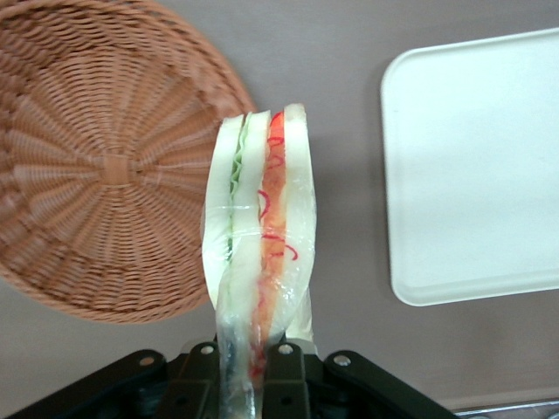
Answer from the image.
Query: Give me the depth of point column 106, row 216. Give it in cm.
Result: 34.3 centimeters
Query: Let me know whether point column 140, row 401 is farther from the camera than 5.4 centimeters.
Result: yep
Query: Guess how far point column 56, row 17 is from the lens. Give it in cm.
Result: 26.6 centimeters
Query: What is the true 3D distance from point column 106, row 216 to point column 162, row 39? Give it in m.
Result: 0.179 meters
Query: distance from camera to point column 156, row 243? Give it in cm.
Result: 35.2 centimeters
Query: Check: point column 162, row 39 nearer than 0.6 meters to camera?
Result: yep
